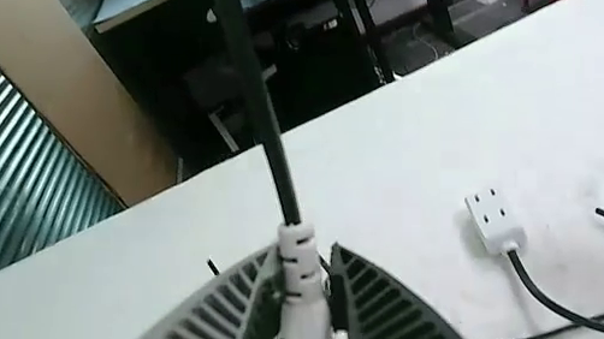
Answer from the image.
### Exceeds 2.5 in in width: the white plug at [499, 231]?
no

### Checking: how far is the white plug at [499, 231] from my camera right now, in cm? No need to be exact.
approx. 36 cm

